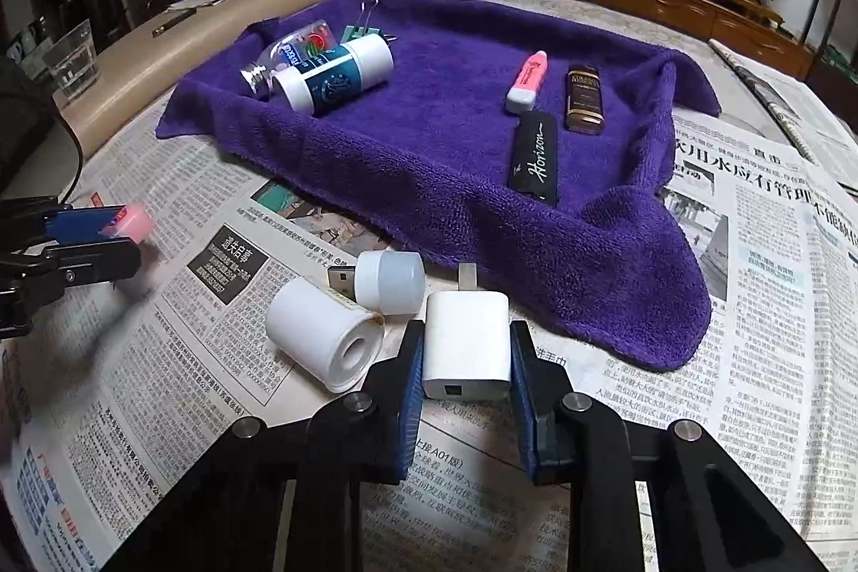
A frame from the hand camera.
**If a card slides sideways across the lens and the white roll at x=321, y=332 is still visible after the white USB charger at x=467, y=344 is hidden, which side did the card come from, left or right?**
Right

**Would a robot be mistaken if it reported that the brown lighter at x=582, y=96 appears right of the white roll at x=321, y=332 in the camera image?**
No

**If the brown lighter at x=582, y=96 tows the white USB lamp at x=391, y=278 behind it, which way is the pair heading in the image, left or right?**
Right

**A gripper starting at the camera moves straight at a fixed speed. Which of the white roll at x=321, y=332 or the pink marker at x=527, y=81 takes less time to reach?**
The white roll

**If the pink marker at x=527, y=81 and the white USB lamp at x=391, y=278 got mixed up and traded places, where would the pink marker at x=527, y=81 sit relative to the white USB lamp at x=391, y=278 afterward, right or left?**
Left

